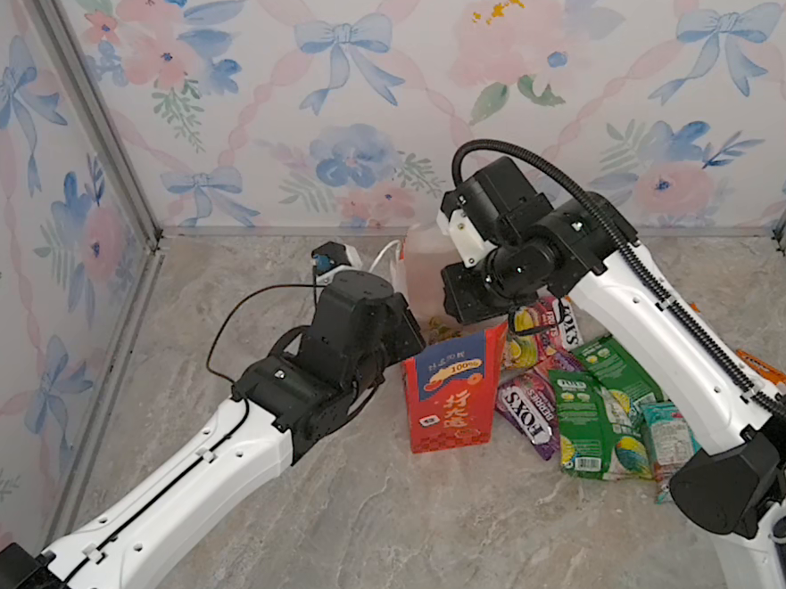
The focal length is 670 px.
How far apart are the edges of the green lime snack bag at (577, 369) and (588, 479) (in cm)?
16.3
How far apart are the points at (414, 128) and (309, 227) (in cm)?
29.2
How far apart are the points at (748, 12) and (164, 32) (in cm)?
84.3
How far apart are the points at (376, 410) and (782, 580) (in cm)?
57.2
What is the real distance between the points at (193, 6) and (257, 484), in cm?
72.7
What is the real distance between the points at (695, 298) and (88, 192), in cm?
101.9
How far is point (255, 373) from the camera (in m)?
0.56
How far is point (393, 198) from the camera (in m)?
1.21
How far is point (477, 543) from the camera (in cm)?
87.4
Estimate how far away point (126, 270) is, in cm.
120.8
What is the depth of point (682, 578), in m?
0.85
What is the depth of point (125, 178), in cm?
113.7
